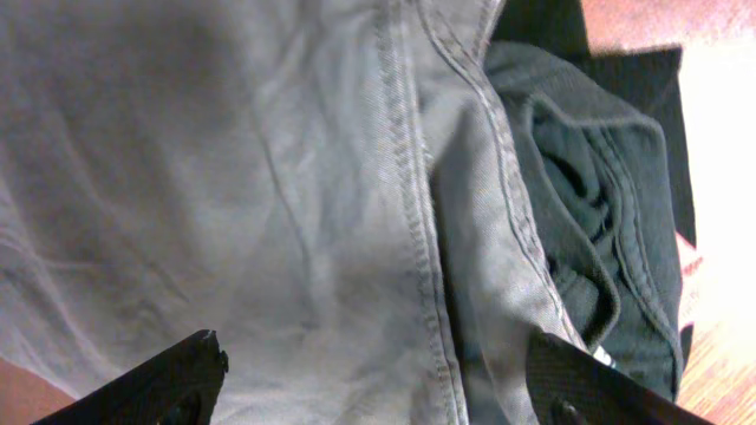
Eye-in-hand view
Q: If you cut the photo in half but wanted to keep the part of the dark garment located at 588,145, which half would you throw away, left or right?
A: Left.
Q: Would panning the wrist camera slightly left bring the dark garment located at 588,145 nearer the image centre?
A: No.
